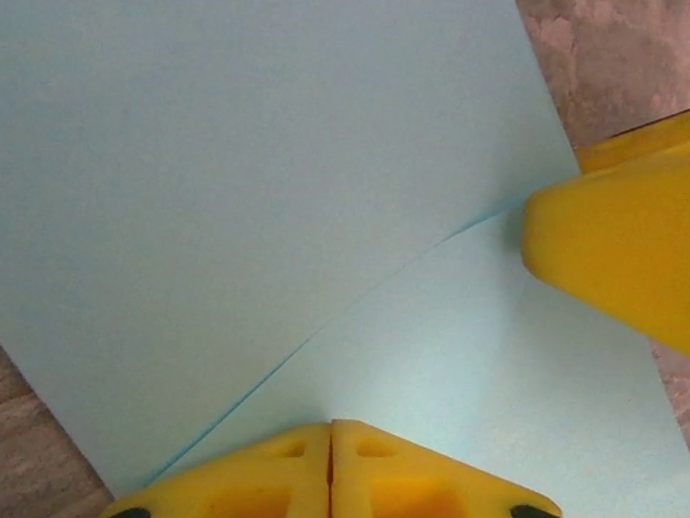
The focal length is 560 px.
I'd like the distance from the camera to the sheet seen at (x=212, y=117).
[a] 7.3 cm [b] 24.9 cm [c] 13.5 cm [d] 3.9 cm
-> a
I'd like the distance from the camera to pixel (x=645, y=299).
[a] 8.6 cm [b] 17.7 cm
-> a
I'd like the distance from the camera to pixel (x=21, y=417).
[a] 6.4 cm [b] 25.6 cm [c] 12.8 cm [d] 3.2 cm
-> a
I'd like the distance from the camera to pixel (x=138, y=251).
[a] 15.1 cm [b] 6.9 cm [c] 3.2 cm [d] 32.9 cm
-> b
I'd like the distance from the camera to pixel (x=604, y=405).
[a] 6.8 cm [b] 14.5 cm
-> b
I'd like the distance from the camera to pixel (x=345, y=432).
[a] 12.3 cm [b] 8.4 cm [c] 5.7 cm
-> b
